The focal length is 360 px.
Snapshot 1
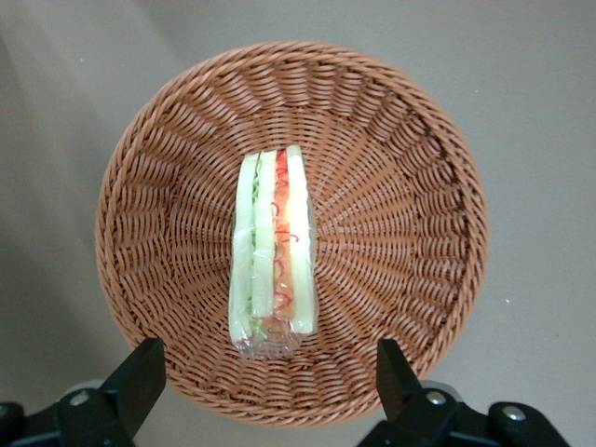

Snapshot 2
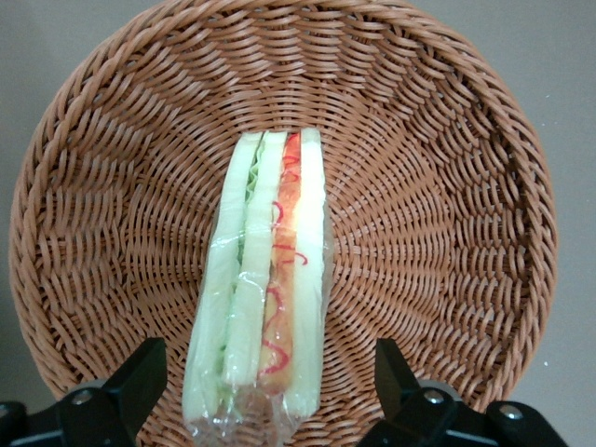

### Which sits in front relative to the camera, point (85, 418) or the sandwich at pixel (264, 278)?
point (85, 418)

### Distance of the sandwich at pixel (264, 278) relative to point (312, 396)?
approx. 0.047 metres

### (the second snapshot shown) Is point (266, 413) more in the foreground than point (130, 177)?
yes

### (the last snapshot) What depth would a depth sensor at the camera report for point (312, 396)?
approx. 0.129 metres

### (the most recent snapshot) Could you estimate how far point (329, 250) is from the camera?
approx. 0.166 metres

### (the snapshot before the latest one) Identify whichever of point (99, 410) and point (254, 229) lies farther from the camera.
point (254, 229)

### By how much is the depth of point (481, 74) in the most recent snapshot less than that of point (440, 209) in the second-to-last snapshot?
0.102 metres

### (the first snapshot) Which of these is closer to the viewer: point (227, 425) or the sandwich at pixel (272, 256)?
the sandwich at pixel (272, 256)

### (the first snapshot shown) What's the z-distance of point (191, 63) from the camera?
approx. 0.301 metres

